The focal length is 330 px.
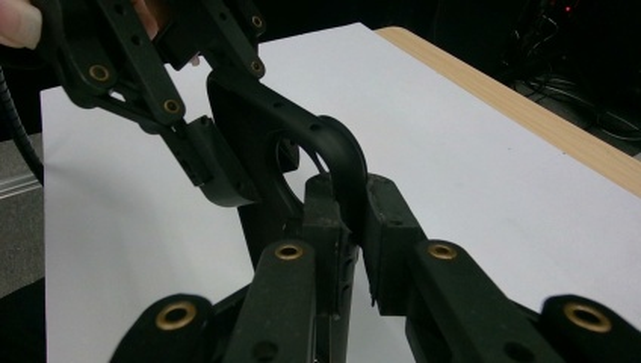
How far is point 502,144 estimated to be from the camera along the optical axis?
371 millimetres

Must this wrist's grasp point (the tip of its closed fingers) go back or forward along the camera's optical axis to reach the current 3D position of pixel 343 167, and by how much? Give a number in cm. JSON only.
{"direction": "back", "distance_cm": 2.8}

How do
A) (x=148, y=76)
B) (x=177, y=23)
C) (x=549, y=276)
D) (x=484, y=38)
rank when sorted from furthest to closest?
(x=484, y=38)
(x=549, y=276)
(x=177, y=23)
(x=148, y=76)

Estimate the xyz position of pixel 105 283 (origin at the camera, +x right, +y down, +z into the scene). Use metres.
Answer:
(-0.164, 0.079, 0.249)

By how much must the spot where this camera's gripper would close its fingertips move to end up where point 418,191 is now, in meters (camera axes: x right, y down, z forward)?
(0.087, 0.004, 0.209)

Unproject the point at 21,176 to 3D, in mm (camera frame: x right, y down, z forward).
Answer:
(-1086, -17, 1189)

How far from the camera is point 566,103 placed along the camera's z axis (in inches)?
60.63

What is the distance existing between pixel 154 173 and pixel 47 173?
10.6 cm

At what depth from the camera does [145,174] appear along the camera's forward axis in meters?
0.329

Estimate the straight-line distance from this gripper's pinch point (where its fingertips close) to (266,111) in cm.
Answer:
4.0

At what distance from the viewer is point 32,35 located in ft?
0.335

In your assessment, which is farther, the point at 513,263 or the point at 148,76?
the point at 513,263

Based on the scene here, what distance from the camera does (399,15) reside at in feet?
4.763

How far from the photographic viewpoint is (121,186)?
0.316m

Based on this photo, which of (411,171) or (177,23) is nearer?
(177,23)

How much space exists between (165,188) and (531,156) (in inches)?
15.17

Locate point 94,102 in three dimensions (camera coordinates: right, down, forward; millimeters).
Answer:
(-75, -26, 108)

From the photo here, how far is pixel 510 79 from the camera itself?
61.95 inches

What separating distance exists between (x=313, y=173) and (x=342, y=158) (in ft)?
0.827

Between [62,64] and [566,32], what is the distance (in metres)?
2.053

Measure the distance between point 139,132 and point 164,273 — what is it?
0.191 m

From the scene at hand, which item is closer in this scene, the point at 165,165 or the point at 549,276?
the point at 549,276

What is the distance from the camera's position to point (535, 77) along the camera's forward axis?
1676mm

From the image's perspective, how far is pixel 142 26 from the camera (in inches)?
4.30

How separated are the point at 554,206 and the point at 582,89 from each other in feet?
5.597

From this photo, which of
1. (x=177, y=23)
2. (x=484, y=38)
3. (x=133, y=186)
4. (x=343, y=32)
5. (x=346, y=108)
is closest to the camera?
(x=177, y=23)

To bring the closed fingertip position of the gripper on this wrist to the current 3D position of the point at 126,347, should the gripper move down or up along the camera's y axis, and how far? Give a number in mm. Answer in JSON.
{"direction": "down", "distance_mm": 18}
